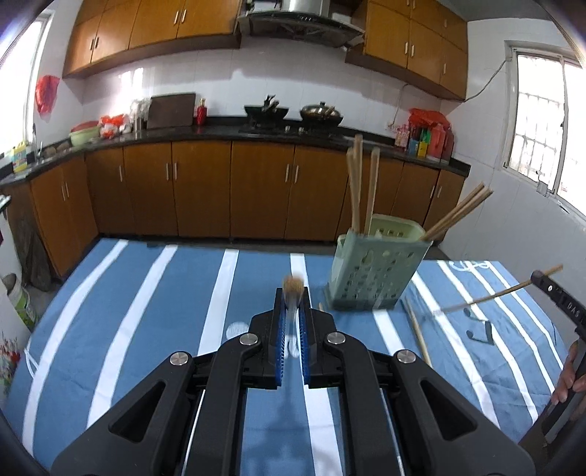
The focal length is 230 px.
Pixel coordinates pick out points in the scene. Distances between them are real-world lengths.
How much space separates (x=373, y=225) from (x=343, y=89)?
5.905 feet

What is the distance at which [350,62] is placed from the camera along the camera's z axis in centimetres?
142.8

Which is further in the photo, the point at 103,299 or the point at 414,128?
the point at 414,128

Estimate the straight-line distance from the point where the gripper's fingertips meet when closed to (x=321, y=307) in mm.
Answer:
230

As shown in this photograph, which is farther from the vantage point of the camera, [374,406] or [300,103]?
[300,103]

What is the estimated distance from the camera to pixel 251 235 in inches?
61.86

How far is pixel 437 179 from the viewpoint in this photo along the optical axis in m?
1.51

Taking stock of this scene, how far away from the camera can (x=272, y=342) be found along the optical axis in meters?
0.08

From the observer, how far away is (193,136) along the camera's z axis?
1.16 metres

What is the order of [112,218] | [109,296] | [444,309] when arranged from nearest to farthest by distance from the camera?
[109,296] → [444,309] → [112,218]

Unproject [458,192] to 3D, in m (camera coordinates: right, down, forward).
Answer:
(1.501, -0.406, 1.607)

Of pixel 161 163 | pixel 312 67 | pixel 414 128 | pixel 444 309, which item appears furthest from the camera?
pixel 414 128

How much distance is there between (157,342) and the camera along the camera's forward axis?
0.24 meters

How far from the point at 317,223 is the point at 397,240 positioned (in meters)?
1.32

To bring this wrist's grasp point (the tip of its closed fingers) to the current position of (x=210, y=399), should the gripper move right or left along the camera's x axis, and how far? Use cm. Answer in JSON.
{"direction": "left", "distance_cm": 2.1}

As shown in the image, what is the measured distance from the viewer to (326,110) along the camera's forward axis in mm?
1366

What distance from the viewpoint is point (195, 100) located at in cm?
144.1

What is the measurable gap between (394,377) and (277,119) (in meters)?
1.60

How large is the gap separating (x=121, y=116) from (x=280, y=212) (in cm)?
167.1

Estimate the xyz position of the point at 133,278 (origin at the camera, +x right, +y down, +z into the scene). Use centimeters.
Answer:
(-28.7, 7.3, 33.1)

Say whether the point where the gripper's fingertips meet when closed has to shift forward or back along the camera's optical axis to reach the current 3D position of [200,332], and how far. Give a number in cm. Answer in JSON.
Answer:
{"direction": "forward", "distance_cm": 14.5}

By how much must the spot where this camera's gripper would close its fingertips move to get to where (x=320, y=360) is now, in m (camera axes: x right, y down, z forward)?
(0.010, 0.006, -0.063)

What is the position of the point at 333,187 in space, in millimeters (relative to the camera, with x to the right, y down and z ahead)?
(276, -333, 1461)

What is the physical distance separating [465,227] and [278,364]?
85.75 inches

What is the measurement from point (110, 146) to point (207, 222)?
0.91 metres

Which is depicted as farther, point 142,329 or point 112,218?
point 112,218

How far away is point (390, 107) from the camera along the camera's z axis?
5.595 feet
